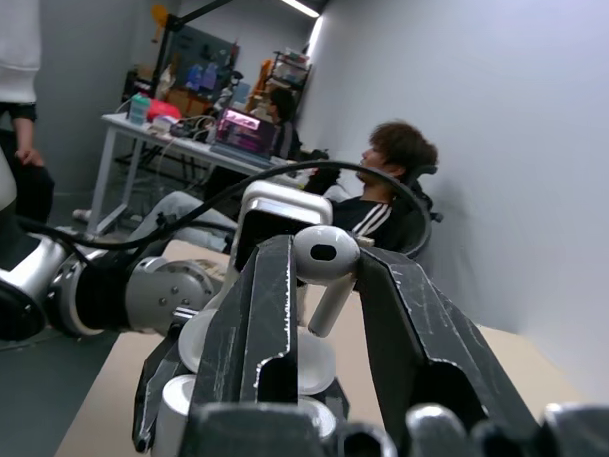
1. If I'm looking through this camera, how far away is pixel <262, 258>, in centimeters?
8.1 cm
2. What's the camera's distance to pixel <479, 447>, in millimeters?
48 mm
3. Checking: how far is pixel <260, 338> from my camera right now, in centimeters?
6.0 cm
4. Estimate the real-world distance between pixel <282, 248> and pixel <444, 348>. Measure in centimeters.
4.0 cm
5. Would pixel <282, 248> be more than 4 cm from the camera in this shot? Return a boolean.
True
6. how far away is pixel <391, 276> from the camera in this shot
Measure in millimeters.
77 mm
